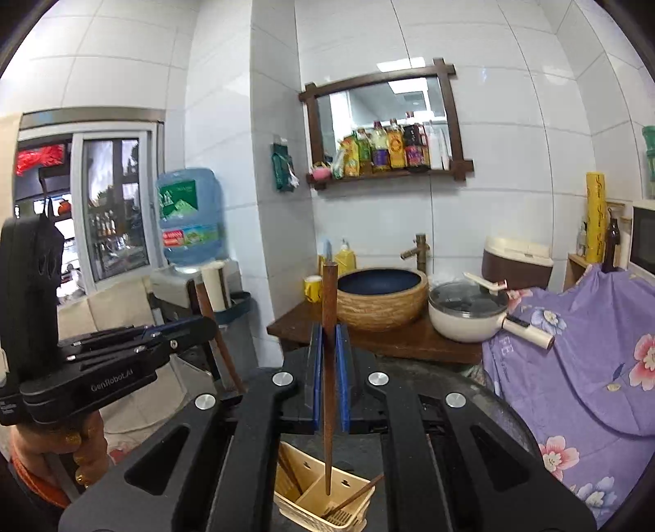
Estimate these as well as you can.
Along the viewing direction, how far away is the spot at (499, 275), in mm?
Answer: 742mm
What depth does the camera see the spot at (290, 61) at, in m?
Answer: 1.007m
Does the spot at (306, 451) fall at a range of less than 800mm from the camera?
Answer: Yes
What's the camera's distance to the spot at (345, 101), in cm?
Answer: 105.6cm
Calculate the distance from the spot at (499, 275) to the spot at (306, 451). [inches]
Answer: 31.8in
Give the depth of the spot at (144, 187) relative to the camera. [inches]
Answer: 36.0in
